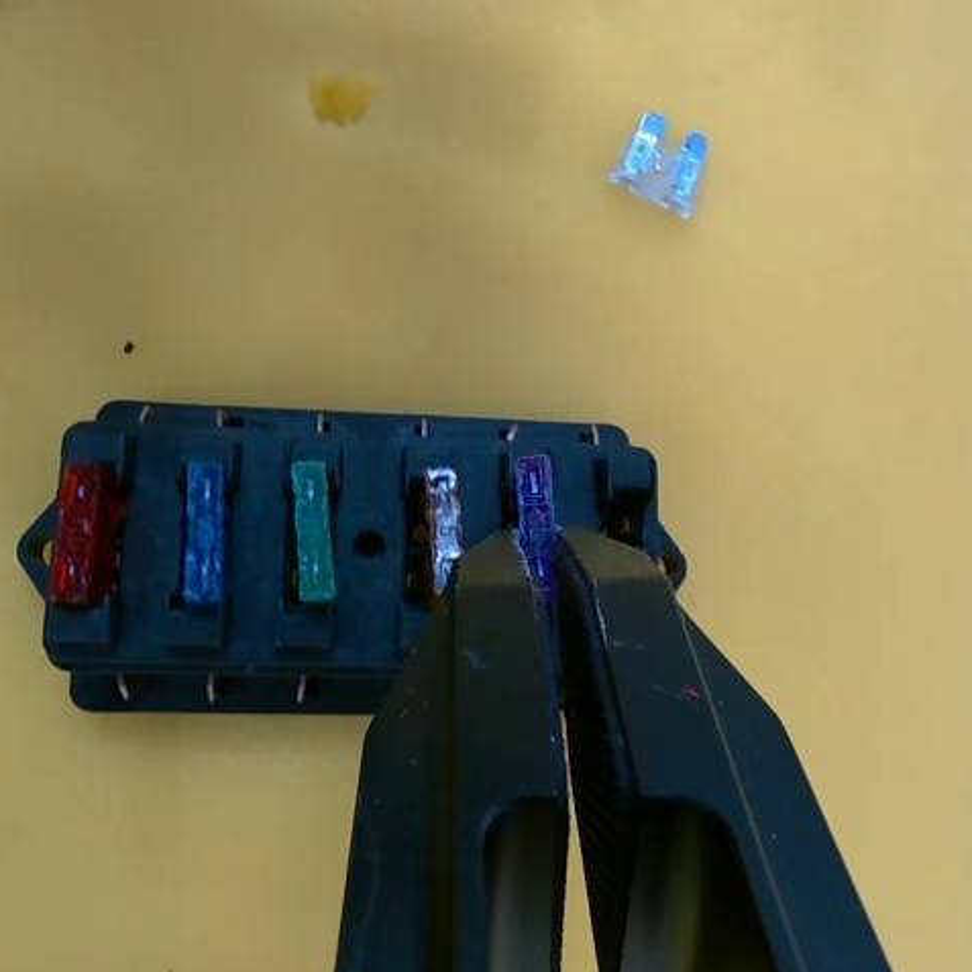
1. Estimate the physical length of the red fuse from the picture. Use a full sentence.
Measured end to end, the red fuse is approximately 19mm.
